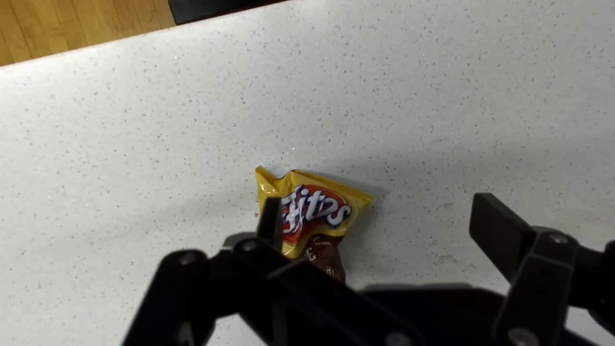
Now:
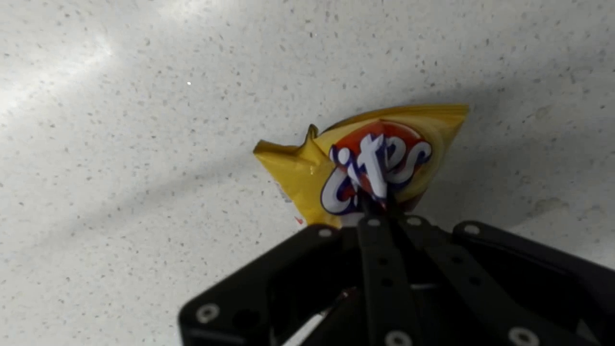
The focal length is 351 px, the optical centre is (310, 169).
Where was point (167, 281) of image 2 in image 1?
hidden
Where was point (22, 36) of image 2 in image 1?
[158, 107]
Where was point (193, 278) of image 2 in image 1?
hidden
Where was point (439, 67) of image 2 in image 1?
[396, 170]
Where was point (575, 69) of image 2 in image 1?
[467, 185]
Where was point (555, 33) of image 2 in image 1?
[459, 165]
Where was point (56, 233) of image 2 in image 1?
[135, 230]
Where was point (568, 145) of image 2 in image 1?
[460, 226]
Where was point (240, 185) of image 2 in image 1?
hidden
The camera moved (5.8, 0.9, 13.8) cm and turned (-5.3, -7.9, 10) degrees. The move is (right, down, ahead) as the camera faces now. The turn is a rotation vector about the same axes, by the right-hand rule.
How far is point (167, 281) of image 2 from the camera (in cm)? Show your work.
Match in image 1: hidden, so can't triangulate
Estimated depth: about 25.0 cm
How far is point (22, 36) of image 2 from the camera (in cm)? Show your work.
Match in image 1: (158, 107)
Lens distortion: small
Without the rotation = (158, 107) rotated by (5.3, 7.9, -10) degrees = (200, 100)
Parallax in x = 200 - 22 = 178 px
Pixels from centre = 200 - 310 = -110 px
Depth = (focal length * move right - pixels from centre * move ahead) / parallax = (351 * 5.8 - (-110) * 13.8) / 178 = (2035.8 - (-1518)) / 178 = 3553.8 / 178 = 20.0 cm
